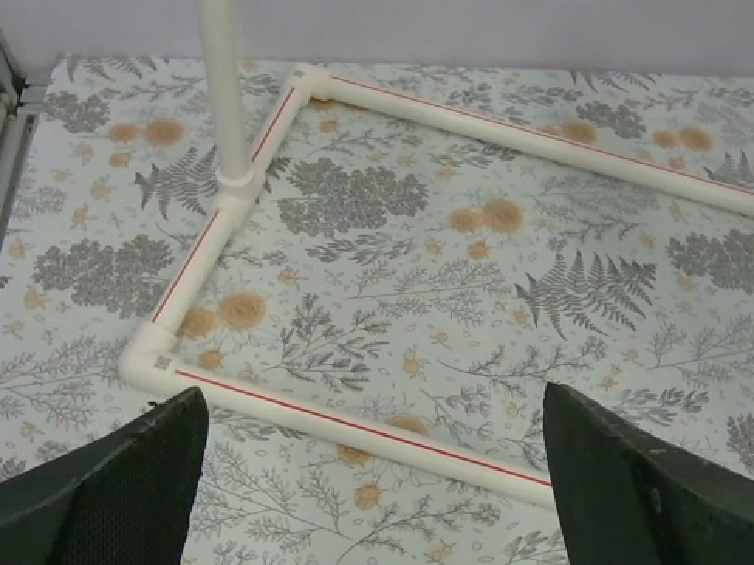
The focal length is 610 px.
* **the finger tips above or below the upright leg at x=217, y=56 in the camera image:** below
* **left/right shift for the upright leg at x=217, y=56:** 4.8 inches left
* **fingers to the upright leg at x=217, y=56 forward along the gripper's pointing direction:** 14.0 inches
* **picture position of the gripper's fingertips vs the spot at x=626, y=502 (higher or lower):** higher
